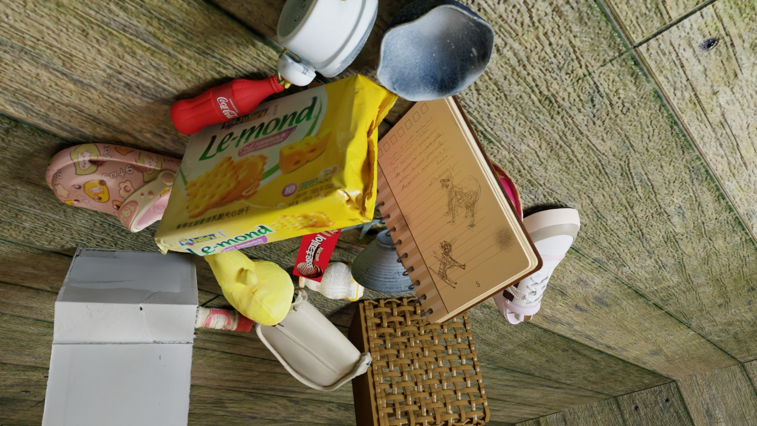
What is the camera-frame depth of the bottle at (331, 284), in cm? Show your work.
Edges: (299, 281), (364, 288)
Real span parallel to the image plane ≈ 11.1 cm
Span in the image = √((364 - 299)² + (288 - 281)²) = 65 px
Focal length ≈ 540 px
Distance from the camera = focal length × real span / span in the image = 540 × 11.1 / 65 = 92.2 cm
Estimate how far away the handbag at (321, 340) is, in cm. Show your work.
Edges: (291, 304), (364, 373)
Real span parallel to the image plane ≈ 18.5 cm
Span in the image = √((364 - 291)² + (373 - 304)²) = 100 px
Distance from the camera = focal length × real span / span in the image = 540 × 18.5 / 100 = 99.9 cm
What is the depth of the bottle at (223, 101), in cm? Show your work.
Edges: (173, 125), (287, 83)
Real span parallel to the image plane ≈ 12.4 cm
Span in the image = √((287 - 173)² + (125 - 83)²) = 121 px
Distance from the camera = focal length × real span / span in the image = 540 × 12.4 / 121 = 55.3 cm
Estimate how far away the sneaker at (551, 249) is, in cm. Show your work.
Edges: (569, 207), (510, 323)
Real span parallel to the image plane ≈ 22.2 cm
Span in the image = √((569 - 510)² + (323 - 207)²) = 130 px
Distance from the camera = focal length × real span / span in the image = 540 × 22.2 / 130 = 92.2 cm
